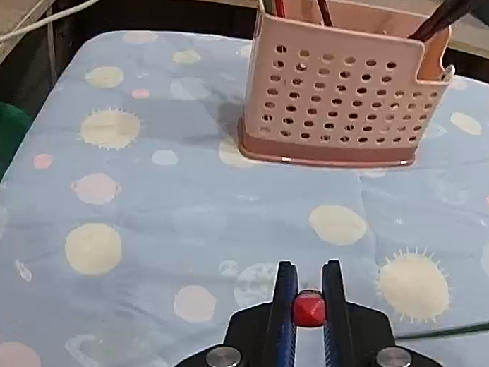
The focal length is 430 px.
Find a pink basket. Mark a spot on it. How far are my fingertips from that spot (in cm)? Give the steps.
Where the fingertips would meet: pixel (308, 273), depth ≈ 13.1 cm
Pink basket: pixel (352, 92), depth ≈ 37.1 cm
Ahead = object depth − fingertip depth = 37.1 − 13.1 = 24.0 cm
Right of the fingertips ≈ 3.7 cm
Down from the fingertips ≈ -9.3 cm
Straight-line distance = √(ahead² + right² + down²) = √(24.0² + 3.7² + (-9.3)²) = 26.0 cm
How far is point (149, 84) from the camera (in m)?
0.459
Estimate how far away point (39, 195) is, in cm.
31.5
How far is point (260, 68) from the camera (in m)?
0.352
